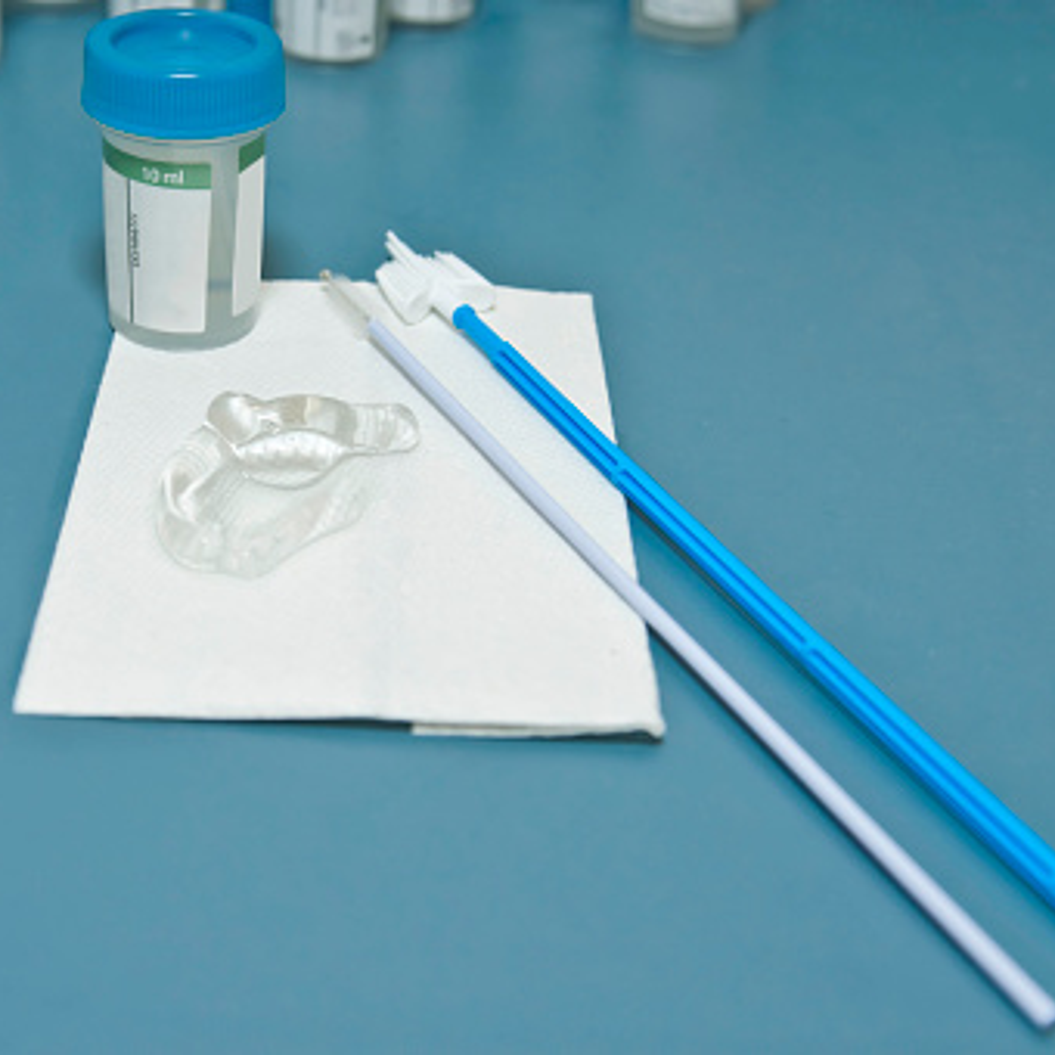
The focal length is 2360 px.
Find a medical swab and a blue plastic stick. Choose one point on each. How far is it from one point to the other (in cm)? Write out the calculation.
Medical swab: at (718, 687), depth ≈ 41.5 cm
Blue plastic stick: at (823, 659), depth ≈ 41.9 cm
Gap across the image ≈ 2.0 cm
Depth gap = 41.9 − 41.5 = 0.4 cm
Distance = √(gap across the image² + depth gap²) = √(2.0² + 0.4²) = 2.0 cm
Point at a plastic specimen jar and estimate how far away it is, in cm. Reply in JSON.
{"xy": [184, 169], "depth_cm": 46.3}
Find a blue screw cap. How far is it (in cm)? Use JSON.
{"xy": [184, 76], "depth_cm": 45.1}
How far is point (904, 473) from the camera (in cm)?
48.0
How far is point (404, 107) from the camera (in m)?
0.614
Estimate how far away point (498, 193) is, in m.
0.574
